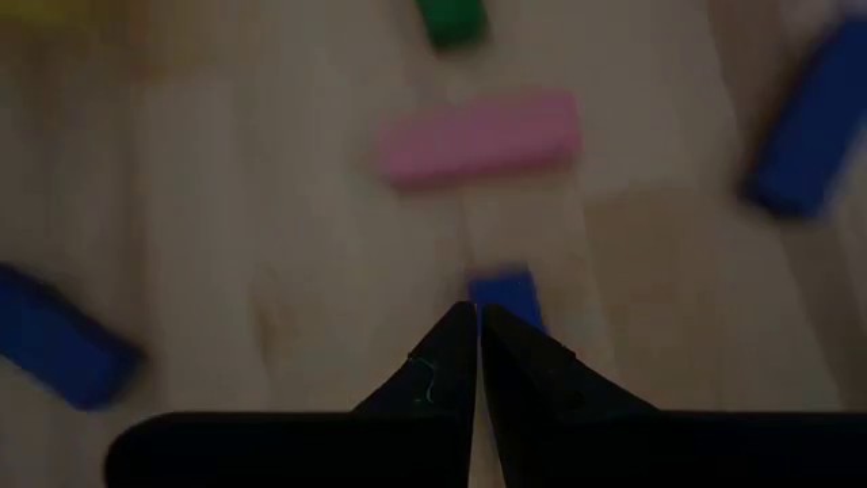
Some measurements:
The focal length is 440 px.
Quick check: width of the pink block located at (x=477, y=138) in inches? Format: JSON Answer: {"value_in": 1.2}
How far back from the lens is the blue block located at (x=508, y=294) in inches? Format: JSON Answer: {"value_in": 6.2}
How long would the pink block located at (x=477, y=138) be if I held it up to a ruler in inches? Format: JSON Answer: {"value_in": 3.1}
